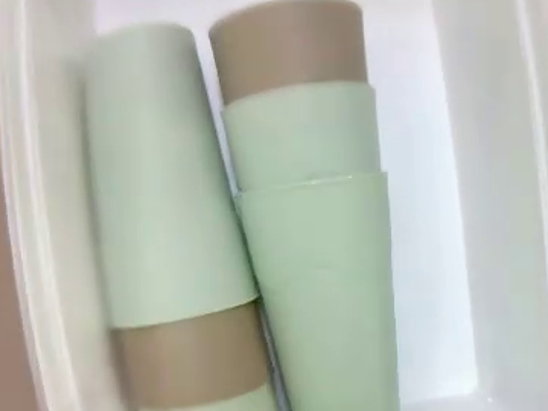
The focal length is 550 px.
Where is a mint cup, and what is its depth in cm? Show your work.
Pixel: (297, 133)
Endpoints: (296, 86), (309, 179)
Size in the image = sqrt((309 - 296)^2 + (179 - 86)^2) = 94 px
Actual size ≈ 4.6 cm
Distance from the camera = focal length * actual size / size in the image = 550 * 4.6 / 94 = 26.9 cm
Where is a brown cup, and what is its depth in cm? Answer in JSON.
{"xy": [273, 44], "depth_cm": 24.3}
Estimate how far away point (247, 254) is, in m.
0.285
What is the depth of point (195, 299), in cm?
26.1
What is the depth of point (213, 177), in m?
0.269
